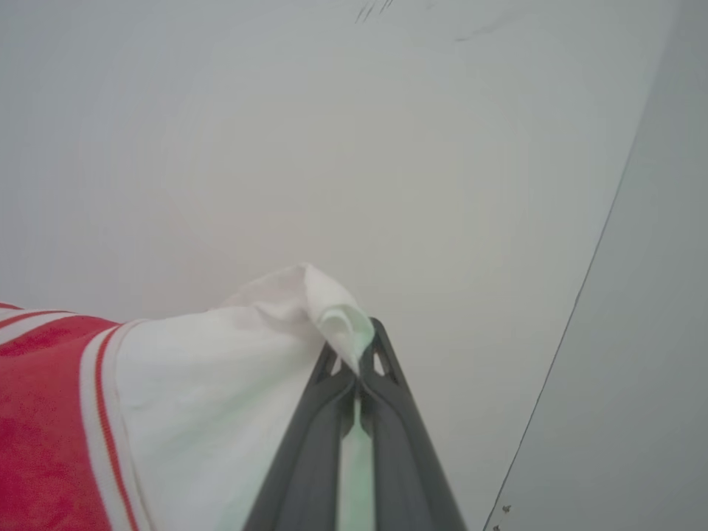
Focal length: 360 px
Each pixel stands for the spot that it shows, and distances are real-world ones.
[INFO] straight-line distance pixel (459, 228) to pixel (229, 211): 22 cm
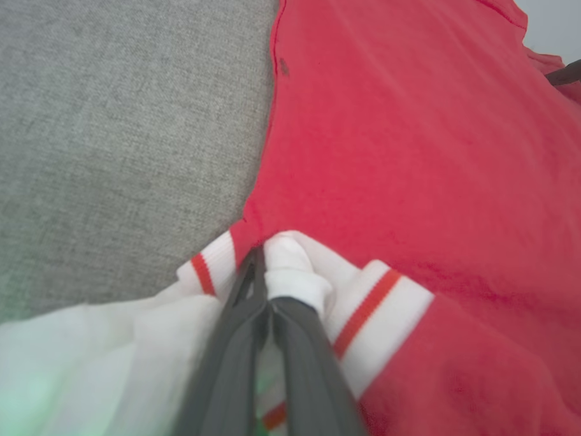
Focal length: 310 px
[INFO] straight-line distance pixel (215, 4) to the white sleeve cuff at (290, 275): 12 cm
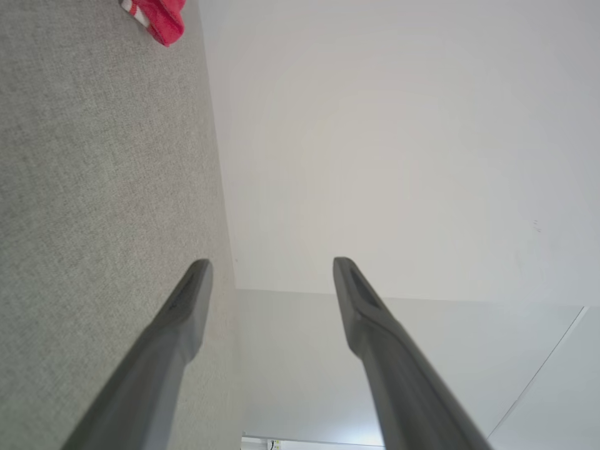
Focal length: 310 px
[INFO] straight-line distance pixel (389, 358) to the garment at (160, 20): 21 cm
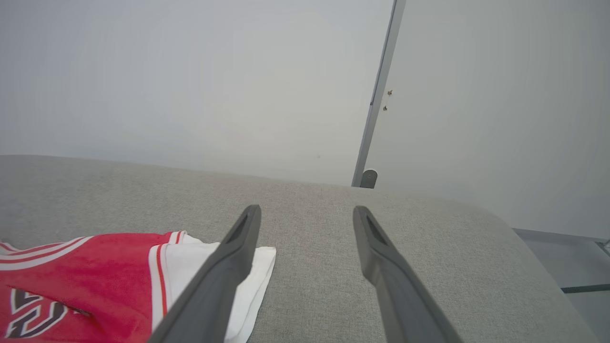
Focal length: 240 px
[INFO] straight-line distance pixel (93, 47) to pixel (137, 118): 17 cm
